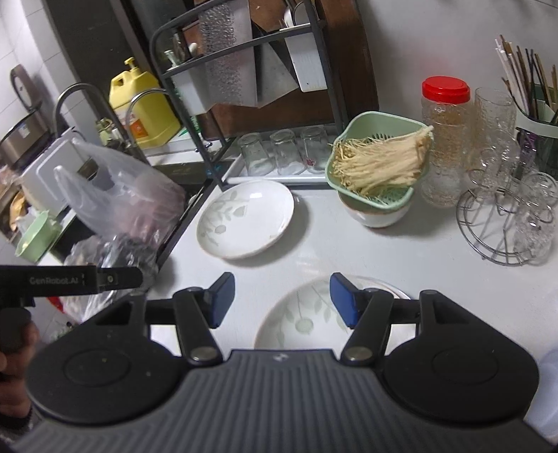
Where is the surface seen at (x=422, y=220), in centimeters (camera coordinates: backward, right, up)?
(-37.8, 23.2, 0.7)

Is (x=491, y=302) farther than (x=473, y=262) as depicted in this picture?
No

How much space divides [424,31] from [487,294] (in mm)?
448

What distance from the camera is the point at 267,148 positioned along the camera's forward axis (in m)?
0.55

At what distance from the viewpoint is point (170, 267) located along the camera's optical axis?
0.48 metres

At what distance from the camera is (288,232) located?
0.45 metres

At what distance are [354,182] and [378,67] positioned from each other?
0.26 meters

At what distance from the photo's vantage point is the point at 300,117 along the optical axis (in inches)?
19.18

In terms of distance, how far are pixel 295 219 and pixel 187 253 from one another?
22.1 cm

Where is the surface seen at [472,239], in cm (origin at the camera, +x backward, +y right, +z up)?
(-32.4, 29.6, -2.4)

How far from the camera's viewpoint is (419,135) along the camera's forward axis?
274mm

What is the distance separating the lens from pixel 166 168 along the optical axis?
786 mm

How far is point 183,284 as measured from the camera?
438mm

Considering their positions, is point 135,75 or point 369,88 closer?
point 369,88

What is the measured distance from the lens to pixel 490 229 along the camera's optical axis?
0.32m

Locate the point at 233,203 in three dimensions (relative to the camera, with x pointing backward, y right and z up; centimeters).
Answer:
(-52.5, -9.1, 4.6)

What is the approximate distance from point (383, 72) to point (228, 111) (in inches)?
13.50

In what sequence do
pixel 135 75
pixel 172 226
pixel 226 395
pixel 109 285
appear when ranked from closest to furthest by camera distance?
1. pixel 226 395
2. pixel 109 285
3. pixel 172 226
4. pixel 135 75

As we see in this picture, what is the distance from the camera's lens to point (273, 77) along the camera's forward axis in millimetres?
369

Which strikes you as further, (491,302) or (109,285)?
(491,302)

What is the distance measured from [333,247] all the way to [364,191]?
0.334 ft

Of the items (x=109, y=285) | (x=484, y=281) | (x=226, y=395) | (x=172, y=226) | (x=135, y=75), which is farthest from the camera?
(x=135, y=75)

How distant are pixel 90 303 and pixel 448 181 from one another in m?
0.61
